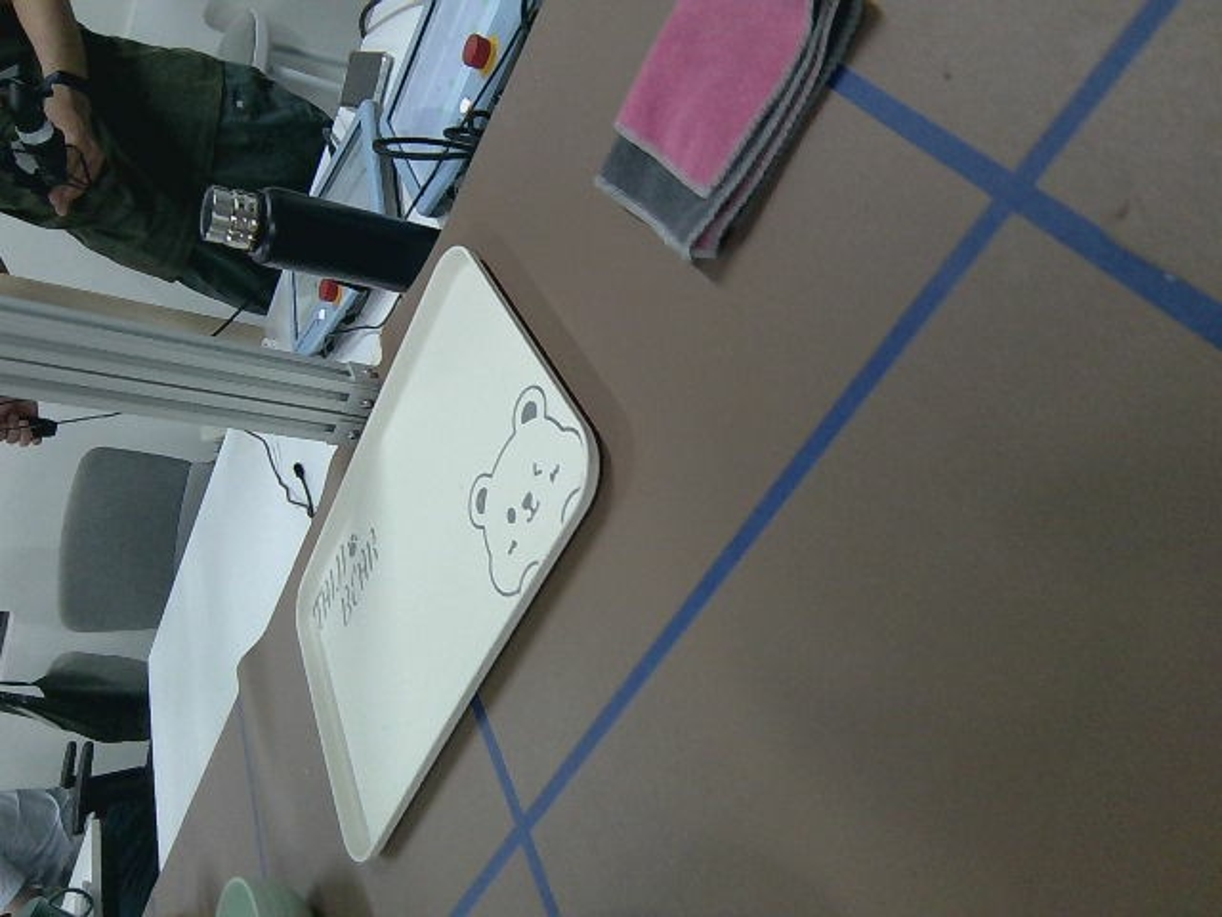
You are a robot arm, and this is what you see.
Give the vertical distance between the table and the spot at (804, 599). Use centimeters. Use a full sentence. Measured up from the table, the spot at (804, 599) is at 0.0 centimetres.
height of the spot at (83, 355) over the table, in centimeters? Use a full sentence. Measured up from the table, the spot at (83, 355) is at 20.8 centimetres.
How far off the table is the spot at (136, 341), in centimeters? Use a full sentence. The spot at (136, 341) is 17.9 centimetres above the table.
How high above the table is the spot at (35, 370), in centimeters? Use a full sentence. Measured up from the table, the spot at (35, 370) is at 23.3 centimetres.
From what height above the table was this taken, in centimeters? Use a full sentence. The lens's height over the table is 27.9 centimetres.
